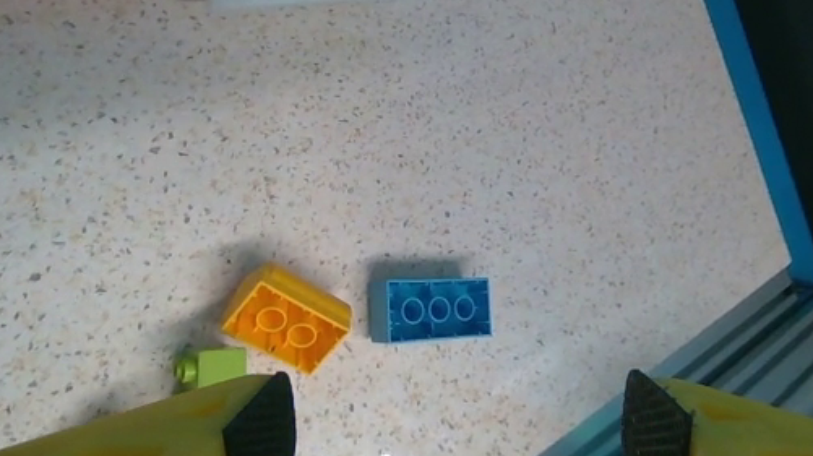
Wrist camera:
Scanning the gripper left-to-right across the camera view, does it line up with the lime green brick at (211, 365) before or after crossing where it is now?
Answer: before
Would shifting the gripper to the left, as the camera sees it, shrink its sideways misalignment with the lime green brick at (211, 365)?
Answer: yes
